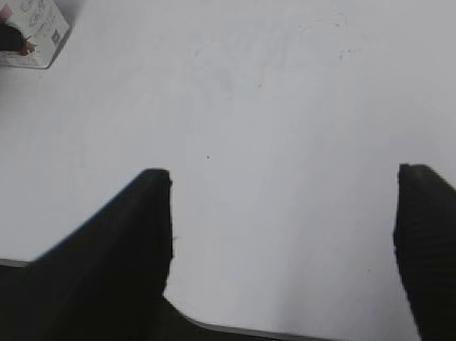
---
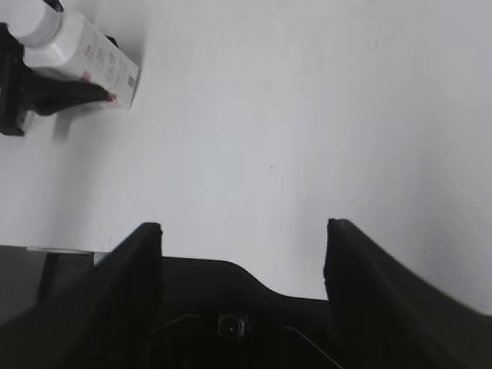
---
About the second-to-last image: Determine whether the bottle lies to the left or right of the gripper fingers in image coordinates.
left
